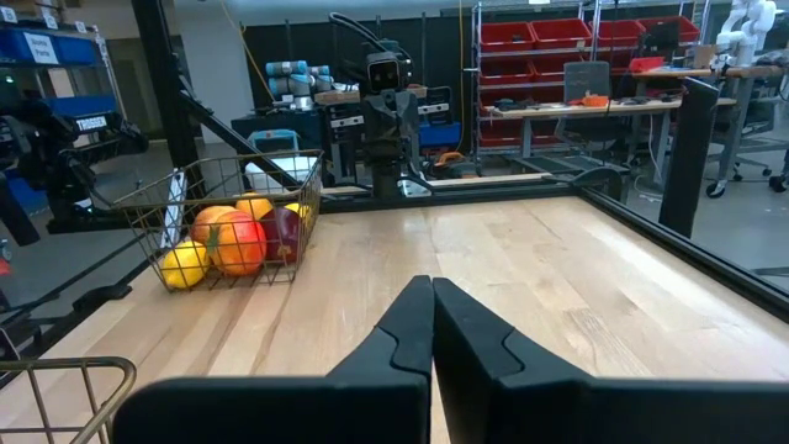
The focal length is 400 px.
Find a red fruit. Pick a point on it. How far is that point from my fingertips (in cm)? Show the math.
Where the fingertips would meet: pixel (437, 292), depth ≈ 10.9 cm
Red fruit: pixel (280, 221), depth ≈ 53.7 cm
Forward = object depth - fingertip depth = 53.7 - 10.9 = 42.8 cm
Right of the fingertips ≈ -17.0 cm
Down from the fingertips ≈ -2.2 cm
Straight-line distance = √(forward² + right² + down²) = √(42.8² + (-17.0)² + (-2.2)²) = 46.1 cm
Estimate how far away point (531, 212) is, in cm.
69.5
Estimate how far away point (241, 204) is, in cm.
56.3
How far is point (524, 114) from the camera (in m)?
3.100
